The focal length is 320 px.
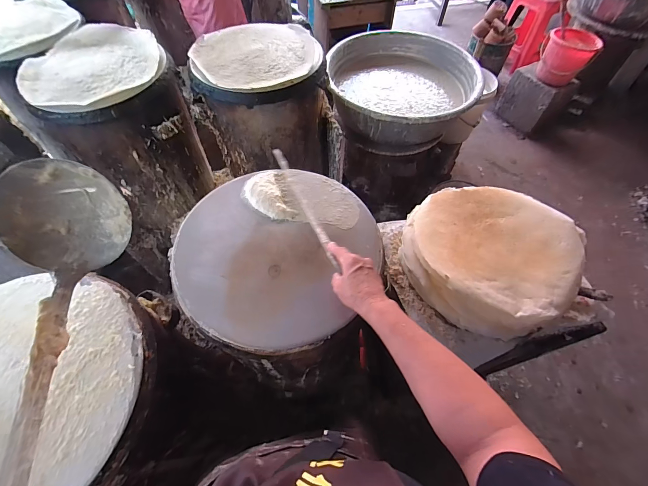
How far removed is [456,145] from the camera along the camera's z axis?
1605mm

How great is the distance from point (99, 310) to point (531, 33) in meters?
2.88

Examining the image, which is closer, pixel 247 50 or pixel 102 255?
pixel 102 255

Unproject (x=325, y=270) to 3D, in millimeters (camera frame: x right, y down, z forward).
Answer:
(3, 48, 555)

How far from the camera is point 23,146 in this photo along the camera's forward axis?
3.459 feet

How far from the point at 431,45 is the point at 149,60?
1.05 meters

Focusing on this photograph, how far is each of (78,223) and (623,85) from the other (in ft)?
9.49

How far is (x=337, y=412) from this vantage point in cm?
106.3

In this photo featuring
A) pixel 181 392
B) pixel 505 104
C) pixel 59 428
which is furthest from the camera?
pixel 505 104

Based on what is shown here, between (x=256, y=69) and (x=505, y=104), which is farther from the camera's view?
(x=505, y=104)

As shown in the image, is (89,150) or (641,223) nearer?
(89,150)

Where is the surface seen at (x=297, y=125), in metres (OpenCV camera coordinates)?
(-0.079, -0.352, 0.962)

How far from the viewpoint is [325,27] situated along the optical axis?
1.87m

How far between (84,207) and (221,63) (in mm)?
766

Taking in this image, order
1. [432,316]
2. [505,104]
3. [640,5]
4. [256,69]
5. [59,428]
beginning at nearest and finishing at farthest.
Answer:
[59,428], [432,316], [256,69], [640,5], [505,104]

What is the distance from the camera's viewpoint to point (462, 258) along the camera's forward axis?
28.01 inches

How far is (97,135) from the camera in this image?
0.85m

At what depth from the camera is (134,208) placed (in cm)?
108.5

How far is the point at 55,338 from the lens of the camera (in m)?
0.24

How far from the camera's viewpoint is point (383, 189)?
1.43 metres

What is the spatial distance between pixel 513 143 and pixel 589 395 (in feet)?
4.78

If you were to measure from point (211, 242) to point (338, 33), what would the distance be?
1.83 meters

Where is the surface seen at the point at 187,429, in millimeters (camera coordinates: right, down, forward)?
(-290, 396, 680)
